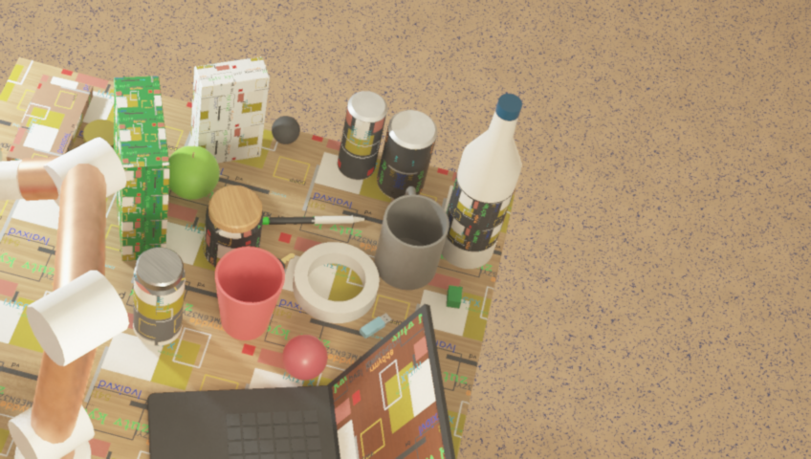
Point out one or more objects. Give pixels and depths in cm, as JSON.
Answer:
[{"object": "bottle", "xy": [484, 188], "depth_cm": 196.6}, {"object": "jar", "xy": [158, 295], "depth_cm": 187.1}]

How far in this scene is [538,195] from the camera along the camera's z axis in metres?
3.376

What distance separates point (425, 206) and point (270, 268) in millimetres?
229

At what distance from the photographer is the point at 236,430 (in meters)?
1.902

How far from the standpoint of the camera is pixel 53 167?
177.8 cm

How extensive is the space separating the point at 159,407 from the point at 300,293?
9.43 inches

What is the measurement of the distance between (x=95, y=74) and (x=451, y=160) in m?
0.790

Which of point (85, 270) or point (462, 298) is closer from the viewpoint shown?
point (85, 270)

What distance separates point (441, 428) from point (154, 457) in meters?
0.362

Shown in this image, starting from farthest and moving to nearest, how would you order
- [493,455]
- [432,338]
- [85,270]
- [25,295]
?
[493,455]
[25,295]
[432,338]
[85,270]

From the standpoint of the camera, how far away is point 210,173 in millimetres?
2069

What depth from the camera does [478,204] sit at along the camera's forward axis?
199.3 cm

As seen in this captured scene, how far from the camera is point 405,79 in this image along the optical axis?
3.511 m

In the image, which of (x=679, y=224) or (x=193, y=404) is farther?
(x=679, y=224)

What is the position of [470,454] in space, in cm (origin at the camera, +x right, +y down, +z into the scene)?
(12.2, 42.7, 298.6)

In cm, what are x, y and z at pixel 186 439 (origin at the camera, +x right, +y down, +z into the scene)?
(-26.2, 25.2, 188.7)

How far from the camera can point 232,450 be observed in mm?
1886

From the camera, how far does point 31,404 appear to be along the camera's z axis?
74.68 inches
